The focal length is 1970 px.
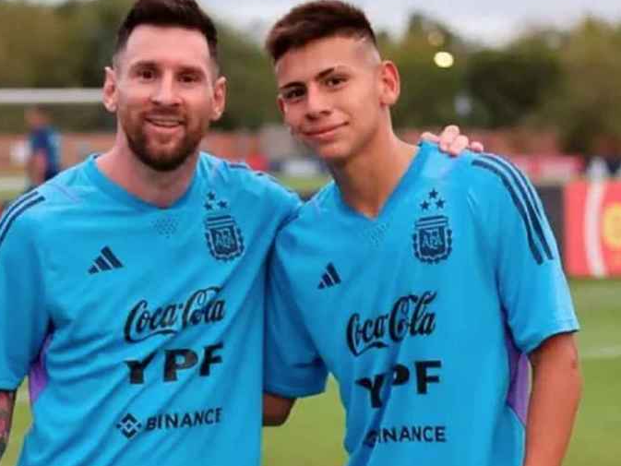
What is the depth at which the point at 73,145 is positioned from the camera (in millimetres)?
64489

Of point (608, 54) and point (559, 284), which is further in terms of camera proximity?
point (608, 54)

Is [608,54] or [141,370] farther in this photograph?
[608,54]

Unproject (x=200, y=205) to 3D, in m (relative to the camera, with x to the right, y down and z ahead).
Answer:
(-0.27, -0.07, 4.79)

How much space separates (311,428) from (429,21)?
33062 millimetres

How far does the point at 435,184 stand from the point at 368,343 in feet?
1.31

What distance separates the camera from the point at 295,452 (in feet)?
37.3

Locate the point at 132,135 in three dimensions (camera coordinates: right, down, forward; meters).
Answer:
(-0.42, -0.23, 4.68)

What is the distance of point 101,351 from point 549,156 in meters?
69.4

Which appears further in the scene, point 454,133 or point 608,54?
point 608,54

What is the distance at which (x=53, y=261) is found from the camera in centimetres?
466

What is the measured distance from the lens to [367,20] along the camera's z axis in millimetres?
4678

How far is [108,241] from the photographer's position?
4.68m

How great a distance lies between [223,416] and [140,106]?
76 cm

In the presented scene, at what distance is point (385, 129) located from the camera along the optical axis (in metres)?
4.65

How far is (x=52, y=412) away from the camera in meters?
4.66

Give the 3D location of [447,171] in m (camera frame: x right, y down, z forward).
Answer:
(0.32, -0.14, 4.57)

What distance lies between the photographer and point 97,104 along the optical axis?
63906mm

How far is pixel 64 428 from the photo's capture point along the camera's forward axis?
4.63 metres

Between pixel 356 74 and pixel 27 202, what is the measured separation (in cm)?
84

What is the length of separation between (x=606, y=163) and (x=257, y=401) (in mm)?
57241
